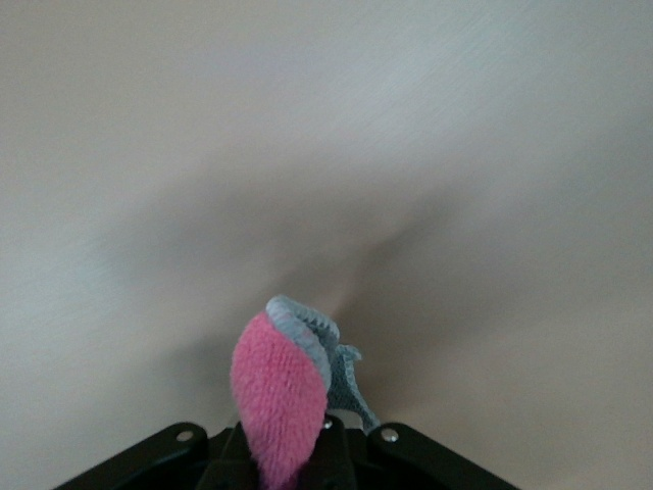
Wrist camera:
So how far away from us is the surface at (42,131) in this picture?
6.5 inches.
So how far away from us is the surface at (525,460) in this picture?
7.2 inches.
So how far away from us is the surface at (306,228) in this picture?
6.5 inches.
So how far away from us is the surface at (522,267) in this picture?
6.5 inches.
So how far away from us is the surface at (455,251) in this picture?
6.5 inches.
So how far away from us is the surface at (95,203) in this picture?
6.7 inches.
